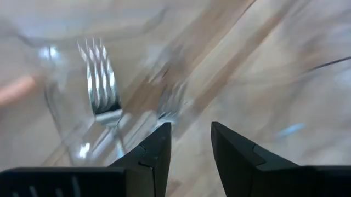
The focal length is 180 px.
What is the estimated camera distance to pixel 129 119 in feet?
0.66

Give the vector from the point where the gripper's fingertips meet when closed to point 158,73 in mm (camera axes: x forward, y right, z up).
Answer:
(99, -31, 49)

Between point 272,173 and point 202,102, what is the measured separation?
18.0cm

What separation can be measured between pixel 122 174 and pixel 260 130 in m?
0.27

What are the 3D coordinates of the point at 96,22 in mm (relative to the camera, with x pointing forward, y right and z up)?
(184, -84, 82)

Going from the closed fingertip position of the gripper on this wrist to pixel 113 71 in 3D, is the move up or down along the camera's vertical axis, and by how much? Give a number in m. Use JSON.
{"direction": "up", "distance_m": 0.050}

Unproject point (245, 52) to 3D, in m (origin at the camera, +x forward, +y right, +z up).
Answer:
(0.242, 0.094, 0.065)

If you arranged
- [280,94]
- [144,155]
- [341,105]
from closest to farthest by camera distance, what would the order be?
[144,155]
[280,94]
[341,105]

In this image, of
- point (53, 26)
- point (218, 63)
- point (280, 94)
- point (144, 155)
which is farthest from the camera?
point (280, 94)

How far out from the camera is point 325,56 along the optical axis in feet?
0.95

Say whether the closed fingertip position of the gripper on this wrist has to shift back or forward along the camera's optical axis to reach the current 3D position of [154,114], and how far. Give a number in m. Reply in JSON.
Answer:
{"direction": "forward", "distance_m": 0.101}

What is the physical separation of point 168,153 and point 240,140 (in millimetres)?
37

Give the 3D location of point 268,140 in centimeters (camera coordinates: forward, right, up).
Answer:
(27.0, 14.0, -6.3)

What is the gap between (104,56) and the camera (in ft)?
0.62

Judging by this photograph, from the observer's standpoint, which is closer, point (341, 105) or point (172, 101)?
point (172, 101)

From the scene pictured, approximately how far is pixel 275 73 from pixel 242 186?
0.24 m

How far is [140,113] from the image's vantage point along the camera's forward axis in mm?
205

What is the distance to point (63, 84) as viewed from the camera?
18.0 cm

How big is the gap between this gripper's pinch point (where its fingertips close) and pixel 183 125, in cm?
11.5

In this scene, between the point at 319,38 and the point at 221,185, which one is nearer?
the point at 221,185

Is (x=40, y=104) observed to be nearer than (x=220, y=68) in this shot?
Yes

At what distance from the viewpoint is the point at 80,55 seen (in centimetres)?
18.3

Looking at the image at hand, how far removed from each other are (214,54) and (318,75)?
0.637 ft

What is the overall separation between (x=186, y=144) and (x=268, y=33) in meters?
0.19

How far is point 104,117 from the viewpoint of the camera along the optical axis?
0.19 metres

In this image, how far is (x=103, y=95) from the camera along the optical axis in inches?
7.46

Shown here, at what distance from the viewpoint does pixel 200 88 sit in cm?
22.7
